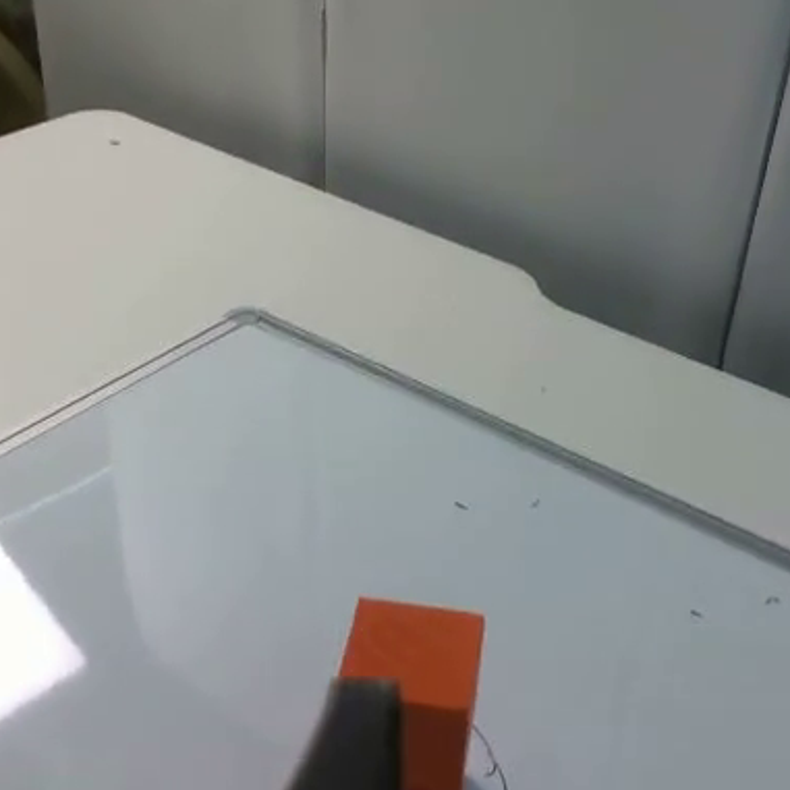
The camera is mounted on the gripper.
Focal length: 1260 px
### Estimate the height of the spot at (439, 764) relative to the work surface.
It's 7.2 cm up.

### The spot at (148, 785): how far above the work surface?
It's 0.0 cm up.

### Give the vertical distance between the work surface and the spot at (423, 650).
It's 10.6 cm up.

